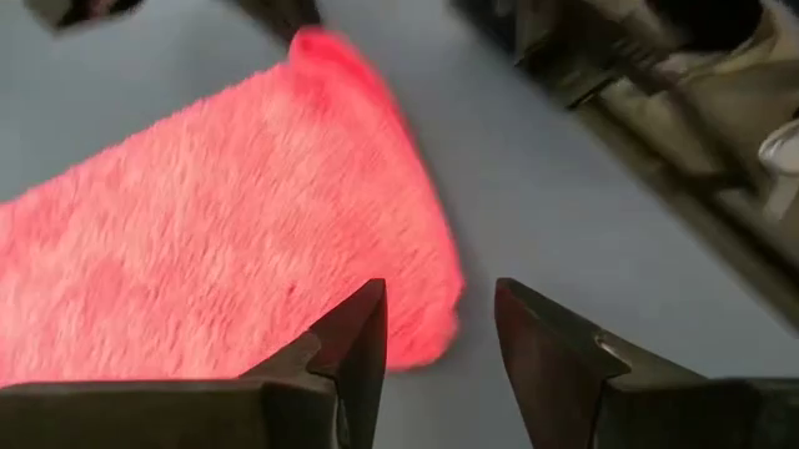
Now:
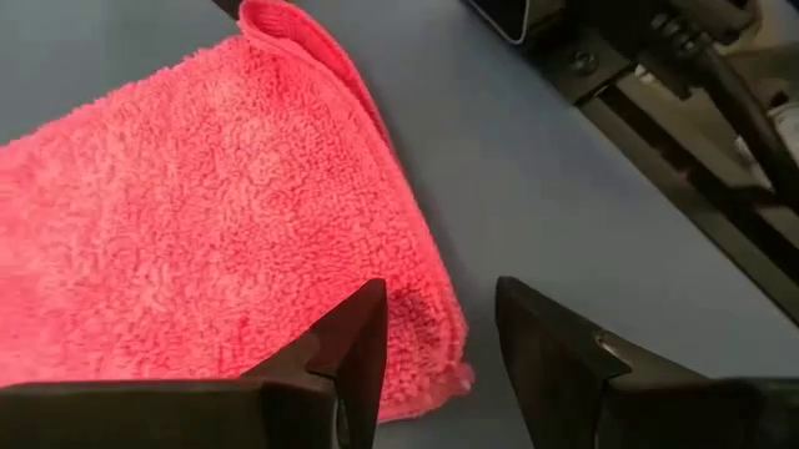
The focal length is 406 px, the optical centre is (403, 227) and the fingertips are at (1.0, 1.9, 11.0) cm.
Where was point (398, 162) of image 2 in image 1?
[420, 161]
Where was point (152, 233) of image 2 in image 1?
[218, 223]
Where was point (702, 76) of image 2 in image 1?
[657, 85]
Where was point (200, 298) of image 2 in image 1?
[257, 273]
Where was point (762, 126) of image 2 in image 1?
[707, 118]
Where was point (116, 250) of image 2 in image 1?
[188, 237]
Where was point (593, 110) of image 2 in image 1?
[583, 114]
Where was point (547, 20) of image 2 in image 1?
[535, 46]
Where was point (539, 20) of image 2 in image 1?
[530, 46]
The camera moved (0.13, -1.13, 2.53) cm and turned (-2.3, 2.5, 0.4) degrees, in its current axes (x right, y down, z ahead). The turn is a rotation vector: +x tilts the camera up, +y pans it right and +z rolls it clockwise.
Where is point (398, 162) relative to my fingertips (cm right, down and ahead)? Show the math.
Match in image 1: (420, 161)
Lens distortion: small
Corrected for the turn = (420, 161) rotated by (2.3, -2.5, -0.4) degrees = (402, 144)
Disparity in y = 144 - 162 = -18 px
Pixels from centre = 144 - 227 = -83 px
Depth = (focal length * move down - pixels from centre * move ahead) / disparity = (406 * (-1.13) - (-83) * 2.53) / (-18) = (-458.78 - (-209.99)) / (-18) = -248.79 / (-18) = 13.8 cm
Right of the camera = (x - centre x) * depth / focal length = (398 - 403) * 13.8 / 406 = -0.2 cm
Down from the camera = (y - centre y) * depth / focal length = (162 - 227) * 13.8 / 406 = -2.2 cm
From the fingertips = (right, down, depth) - fingertips = (-0.2, -2.2, 13.8) - (1.0, 1.9, 11.0) = (-1.2, -4.1, 2.8) cm
Would the fingertips close on that exact spot? no
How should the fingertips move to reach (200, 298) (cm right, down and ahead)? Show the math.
Match in image 1: (257, 273)
Lens distortion: small
Corrected for the turn = (257, 273) rotated by (2.3, -2.5, -0.4) degrees = (238, 258)
Disparity in y = 258 - 298 = -40 px
Pixels from centre = 258 - 227 = 31 px
Depth = (focal length * move down - pixels from centre * move ahead) / disparity = (406 * (-1.13) - 31 * 2.53) / (-40) = (-458.78 - 78.43) / (-40) = -537.21 / (-40) = 13.4 cm
Right of the camera = (x - centre x) * depth / focal length = (200 - 403) * 13.4 / 406 = -6.7 cm
Down from the camera = (y - centre y) * depth / focal length = (298 - 227) * 13.4 / 406 = 2.3 cm
From the fingertips = (right, down, depth) - fingertips = (-6.7, 2.3, 13.4) - (1.0, 1.9, 11.0) = (-7.7, 0.4, 2.4) cm
Would the fingertips close on that exact spot? no
